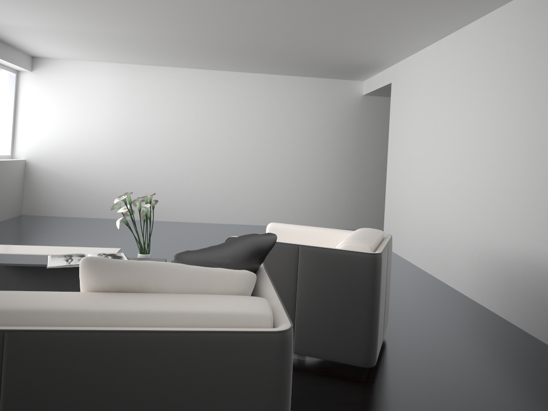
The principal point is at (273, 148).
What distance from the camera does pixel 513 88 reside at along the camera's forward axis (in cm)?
368

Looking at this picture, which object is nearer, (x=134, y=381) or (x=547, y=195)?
(x=134, y=381)

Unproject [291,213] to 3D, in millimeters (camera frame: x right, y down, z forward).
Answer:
(297, 1075, 7812)

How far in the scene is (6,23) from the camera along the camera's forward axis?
5421mm

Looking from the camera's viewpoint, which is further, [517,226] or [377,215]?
[377,215]

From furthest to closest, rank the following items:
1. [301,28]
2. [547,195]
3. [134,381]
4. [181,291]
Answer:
1. [301,28]
2. [547,195]
3. [181,291]
4. [134,381]

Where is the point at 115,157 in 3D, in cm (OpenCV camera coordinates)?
(-254, 14, 756)

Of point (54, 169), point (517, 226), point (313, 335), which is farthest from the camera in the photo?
point (54, 169)

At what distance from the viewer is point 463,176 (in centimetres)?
439

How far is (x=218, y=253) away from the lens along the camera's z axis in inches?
69.1

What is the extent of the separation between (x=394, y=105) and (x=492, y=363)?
4.07 metres

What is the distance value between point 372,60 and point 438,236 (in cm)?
256

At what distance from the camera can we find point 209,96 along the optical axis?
25.3 feet

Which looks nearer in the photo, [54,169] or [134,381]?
[134,381]

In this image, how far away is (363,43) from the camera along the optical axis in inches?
213

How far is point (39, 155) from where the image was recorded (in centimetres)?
745

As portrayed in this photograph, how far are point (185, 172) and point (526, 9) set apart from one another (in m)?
5.47

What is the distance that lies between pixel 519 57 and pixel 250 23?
253cm

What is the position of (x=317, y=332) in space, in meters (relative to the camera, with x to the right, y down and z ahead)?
(0.24, 1.01, 2.59)

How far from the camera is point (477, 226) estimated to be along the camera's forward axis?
4.10m

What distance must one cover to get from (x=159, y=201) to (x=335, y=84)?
3.48m

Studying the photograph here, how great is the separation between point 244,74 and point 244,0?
3621 mm

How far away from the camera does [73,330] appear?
4.06ft
